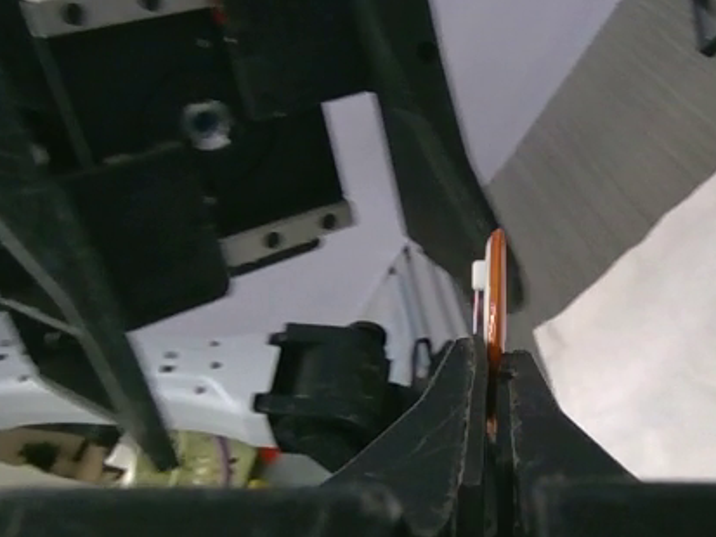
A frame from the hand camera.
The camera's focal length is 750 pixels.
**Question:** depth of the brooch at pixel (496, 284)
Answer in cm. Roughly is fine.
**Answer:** 14

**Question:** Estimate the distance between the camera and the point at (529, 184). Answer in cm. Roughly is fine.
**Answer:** 63

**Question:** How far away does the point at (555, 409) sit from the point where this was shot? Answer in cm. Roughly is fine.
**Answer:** 10

